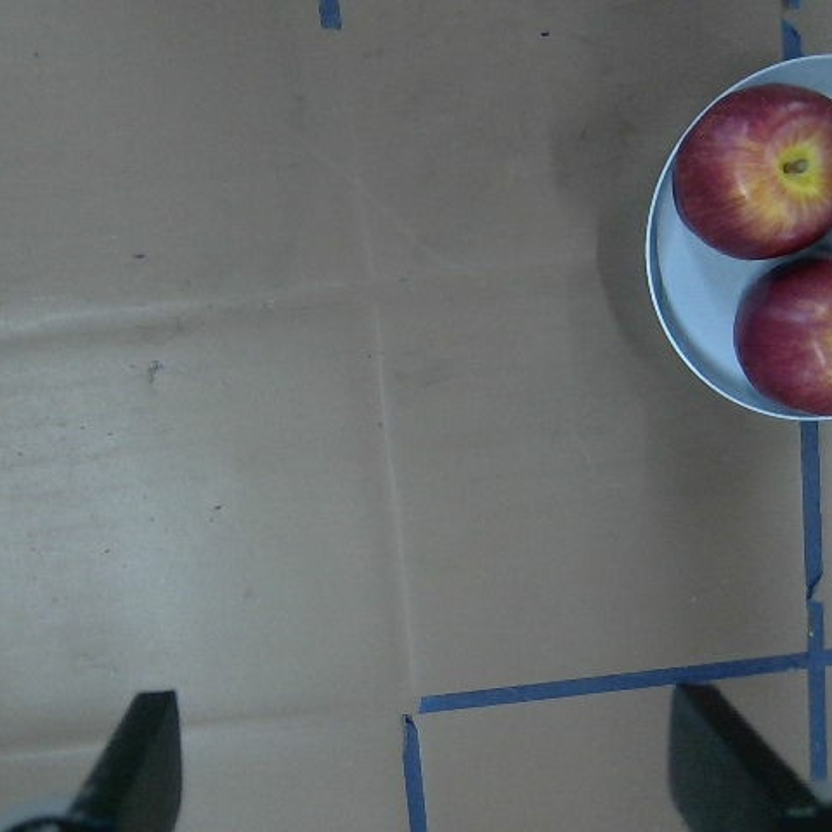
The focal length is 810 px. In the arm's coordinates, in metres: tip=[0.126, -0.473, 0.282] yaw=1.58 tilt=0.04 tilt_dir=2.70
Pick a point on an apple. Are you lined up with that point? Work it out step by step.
Apple: pixel (767, 172)
Going straight down, the gripper lands at: (379, 487)
Gap right in the picture ≈ 0.171 m
Gap up in the picture ≈ 0.146 m
Picture right, in the arm's axes = (cos(yaw), sin(yaw)) = (cos(1.58), sin(1.58)) = (-0.009, 1.000)
Picture up, in the arm's axes = (-sin(yaw), cos(yaw)) = (-1.000, -0.009)
Move = gap right × picture right + gap up × picture up = 0.171 × (-0.009, 1.000) + 0.146 × (-1.000, -0.009) = (-0.148, 0.170) m
Goal = tip + move = (0.126, -0.473) + (-0.148, 0.170) = (-0.022, -0.303) m
Length of the move = √((-0.148)² + 0.170²) = 0.225 m
Lined up (within 0.02 m)? 0.225 ≥ 0.02, so no
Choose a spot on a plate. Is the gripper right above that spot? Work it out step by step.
Plate: pixel (697, 285)
Going straight down, the gripper lands at: (379, 487)
Gap right in the picture ≈ 0.169 m
Gap up in the picture ≈ 0.103 m
Picture right, in the arm's axes = (cos(yaw), sin(yaw)) = (cos(1.58), sin(1.58)) = (-0.009, 1.000)
Picture up, in the arm's axes = (-sin(yaw), cos(yaw)) = (-1.000, -0.009)
Move = gap right × picture right + gap up × picture up = 0.169 × (-0.009, 1.000) + 0.103 × (-1.000, -0.009) = (-0.105, 0.168) m
Goal = tip + move = (0.126, -0.473) + (-0.105, 0.168) = (0.021, -0.305) m
Length of the move = √((-0.105)² + 0.168²) = 0.198 m
Lined up (within 0.02 m)? 0.198 ≥ 0.02, so no
